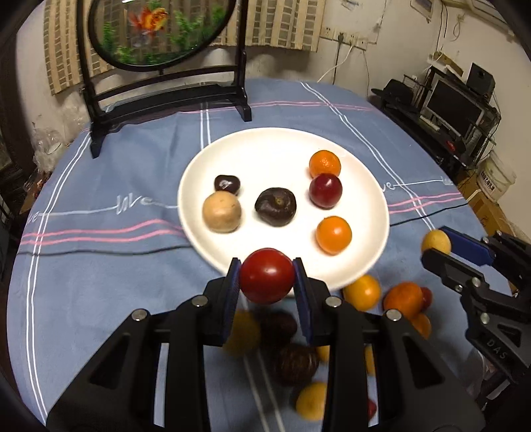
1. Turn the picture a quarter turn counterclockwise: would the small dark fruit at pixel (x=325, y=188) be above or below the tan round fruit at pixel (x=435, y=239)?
below
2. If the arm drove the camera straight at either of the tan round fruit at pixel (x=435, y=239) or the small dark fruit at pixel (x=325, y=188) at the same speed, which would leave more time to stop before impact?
the small dark fruit
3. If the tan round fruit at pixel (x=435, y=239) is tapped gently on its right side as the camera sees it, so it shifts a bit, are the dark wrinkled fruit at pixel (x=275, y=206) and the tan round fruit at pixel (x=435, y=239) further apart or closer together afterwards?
closer together
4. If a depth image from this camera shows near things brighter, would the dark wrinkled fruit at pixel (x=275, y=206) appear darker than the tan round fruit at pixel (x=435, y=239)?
yes
